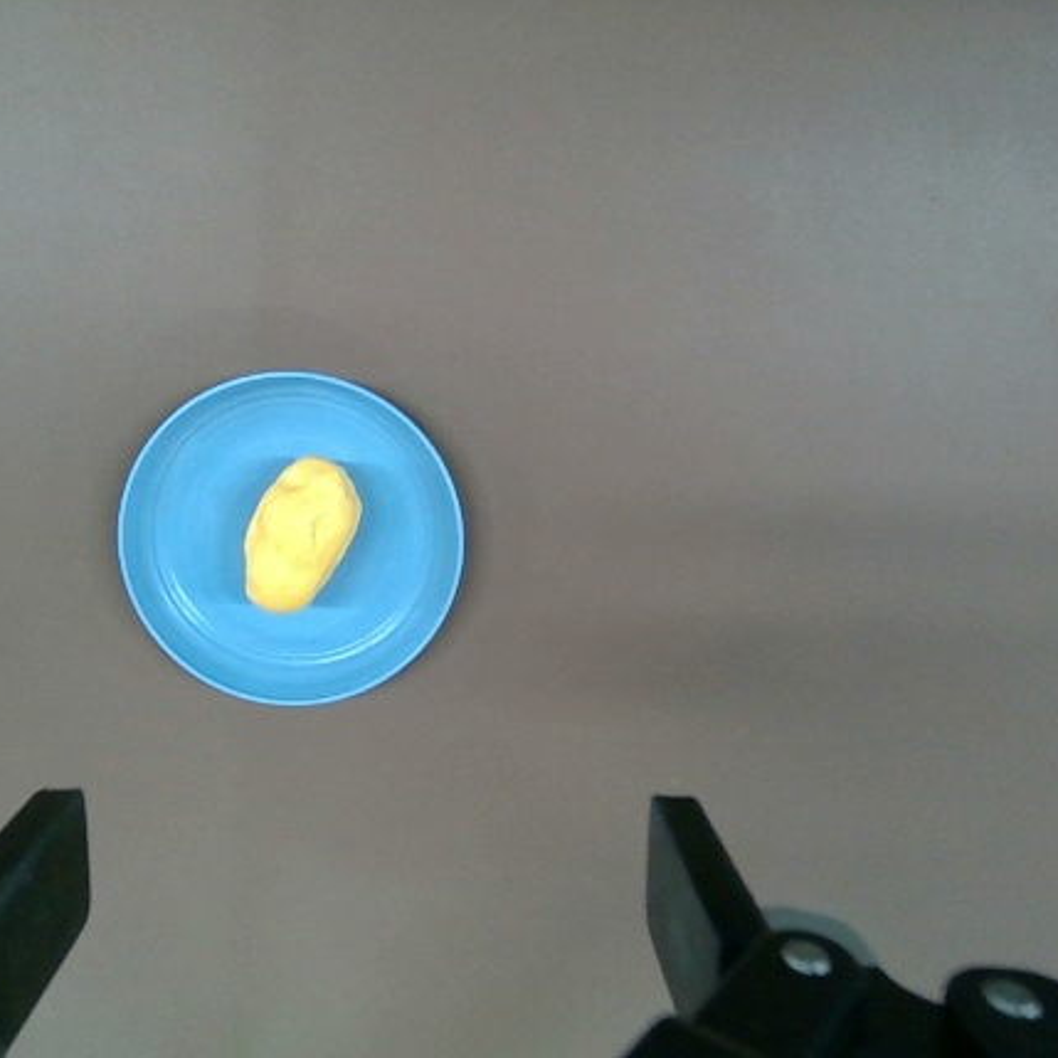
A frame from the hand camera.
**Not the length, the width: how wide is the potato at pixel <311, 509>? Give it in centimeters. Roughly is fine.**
5 centimetres

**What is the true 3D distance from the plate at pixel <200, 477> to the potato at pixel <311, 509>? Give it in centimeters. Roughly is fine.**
9 centimetres

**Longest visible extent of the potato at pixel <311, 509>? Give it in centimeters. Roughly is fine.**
9 centimetres

